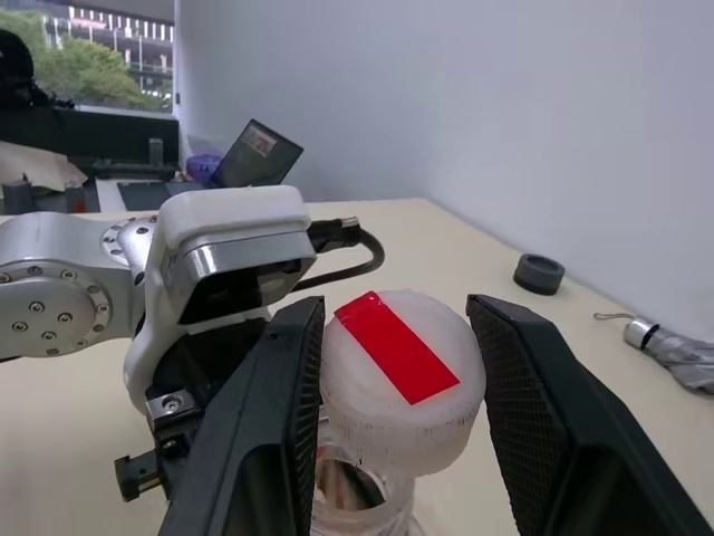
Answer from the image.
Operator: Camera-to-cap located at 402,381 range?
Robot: Its depth is about 84 mm.
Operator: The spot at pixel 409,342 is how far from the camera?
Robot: Depth: 90 mm.
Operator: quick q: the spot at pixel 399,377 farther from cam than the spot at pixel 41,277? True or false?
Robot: False.
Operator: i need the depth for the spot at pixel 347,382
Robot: Approximately 86 mm.
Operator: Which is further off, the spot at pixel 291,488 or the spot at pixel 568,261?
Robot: I'd go with the spot at pixel 568,261.
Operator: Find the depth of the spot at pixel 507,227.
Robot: Estimated at 791 mm.
